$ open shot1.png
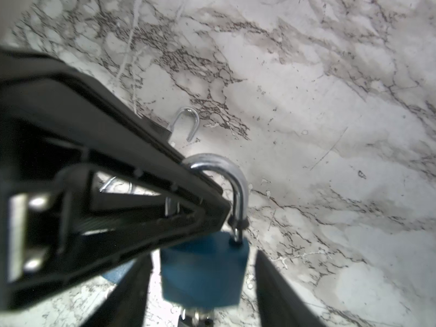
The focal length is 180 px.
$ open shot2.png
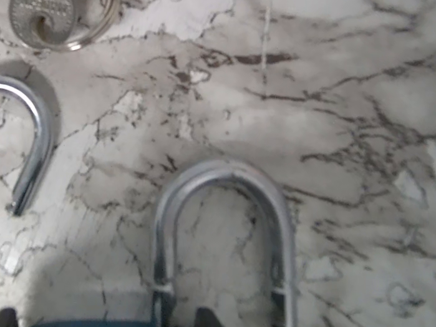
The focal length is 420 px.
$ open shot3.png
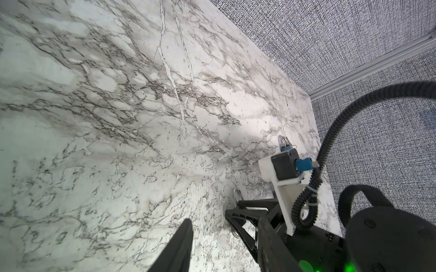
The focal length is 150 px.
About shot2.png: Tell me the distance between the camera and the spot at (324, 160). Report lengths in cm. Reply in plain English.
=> From where the picture was taken, the spot at (324, 160) is about 10.5 centimetres away.
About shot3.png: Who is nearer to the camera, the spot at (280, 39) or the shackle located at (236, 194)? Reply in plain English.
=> Between the spot at (280, 39) and the shackle located at (236, 194), the one that comes first in depth is the shackle located at (236, 194).
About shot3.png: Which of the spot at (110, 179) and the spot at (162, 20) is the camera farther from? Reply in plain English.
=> Between the spot at (162, 20) and the spot at (110, 179), the one that lies farther from the camera is the spot at (162, 20).
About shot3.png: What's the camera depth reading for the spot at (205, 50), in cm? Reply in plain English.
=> The distance from the camera to the spot at (205, 50) is 34.5 centimetres.
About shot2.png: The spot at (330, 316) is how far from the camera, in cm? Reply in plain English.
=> Looking through the camera, the spot at (330, 316) is about 10.9 centimetres away.
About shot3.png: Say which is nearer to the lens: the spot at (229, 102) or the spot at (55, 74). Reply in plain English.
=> Of the spot at (229, 102) and the spot at (55, 74), the camera is closer to the spot at (55, 74).
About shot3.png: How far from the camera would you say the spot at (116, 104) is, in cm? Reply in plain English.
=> The spot at (116, 104) is at a depth of 20.1 centimetres.
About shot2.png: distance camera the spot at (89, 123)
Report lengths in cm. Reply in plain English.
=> Seen from the camera, the spot at (89, 123) lies at a depth of 9.7 centimetres.
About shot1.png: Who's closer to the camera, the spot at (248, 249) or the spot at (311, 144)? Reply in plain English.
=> The nearer to the camera, of the spot at (248, 249) and the spot at (311, 144), is the spot at (248, 249).
